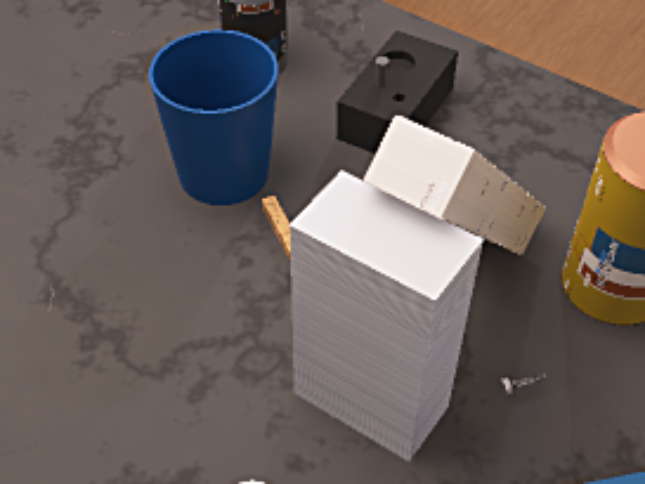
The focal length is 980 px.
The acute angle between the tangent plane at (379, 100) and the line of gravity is 89 deg.
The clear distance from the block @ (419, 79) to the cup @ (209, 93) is 5.1 centimeters.
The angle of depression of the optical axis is 49 deg.
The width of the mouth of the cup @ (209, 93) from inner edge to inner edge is 7.8 centimeters.
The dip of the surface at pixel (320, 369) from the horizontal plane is 90 deg.
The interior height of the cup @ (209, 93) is 8.5 centimeters.
